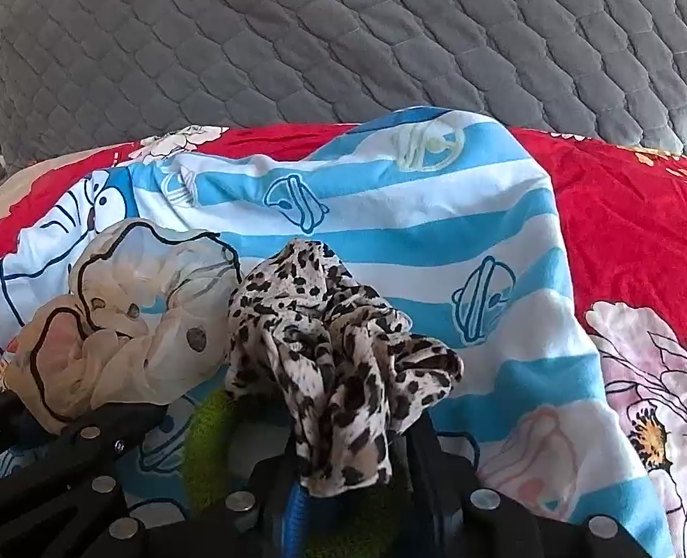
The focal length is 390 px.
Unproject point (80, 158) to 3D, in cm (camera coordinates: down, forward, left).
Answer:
(-17.6, 43.5, 36.0)

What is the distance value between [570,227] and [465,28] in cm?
26.9

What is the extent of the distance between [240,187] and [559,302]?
0.18m

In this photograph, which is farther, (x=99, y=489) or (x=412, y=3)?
(x=412, y=3)

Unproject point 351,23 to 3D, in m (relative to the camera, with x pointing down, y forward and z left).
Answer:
(-0.272, 0.354, -0.004)

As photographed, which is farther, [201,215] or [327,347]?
[201,215]

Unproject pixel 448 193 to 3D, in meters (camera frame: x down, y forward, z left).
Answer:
(-0.041, 0.177, -0.048)

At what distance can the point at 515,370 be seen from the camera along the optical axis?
0.347 ft

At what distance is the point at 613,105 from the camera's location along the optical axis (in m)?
0.33

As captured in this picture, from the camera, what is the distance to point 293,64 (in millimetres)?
393

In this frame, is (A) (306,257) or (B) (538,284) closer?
(B) (538,284)

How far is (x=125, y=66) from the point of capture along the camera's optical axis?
1.344 ft

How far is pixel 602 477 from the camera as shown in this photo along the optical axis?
0.203 feet

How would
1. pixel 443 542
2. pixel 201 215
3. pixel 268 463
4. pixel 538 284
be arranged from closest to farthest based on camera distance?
pixel 443 542 → pixel 268 463 → pixel 538 284 → pixel 201 215

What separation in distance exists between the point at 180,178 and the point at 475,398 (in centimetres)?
21.2

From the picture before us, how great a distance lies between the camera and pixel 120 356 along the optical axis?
0.12 metres

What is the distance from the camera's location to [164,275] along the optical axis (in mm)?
154

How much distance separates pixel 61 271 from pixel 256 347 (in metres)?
0.19

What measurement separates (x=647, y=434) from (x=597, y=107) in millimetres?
383

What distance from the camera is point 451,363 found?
3.92 inches

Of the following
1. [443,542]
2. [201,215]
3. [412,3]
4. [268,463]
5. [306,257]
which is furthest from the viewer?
[412,3]

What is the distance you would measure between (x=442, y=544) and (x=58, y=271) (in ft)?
0.85

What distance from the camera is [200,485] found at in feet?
0.34
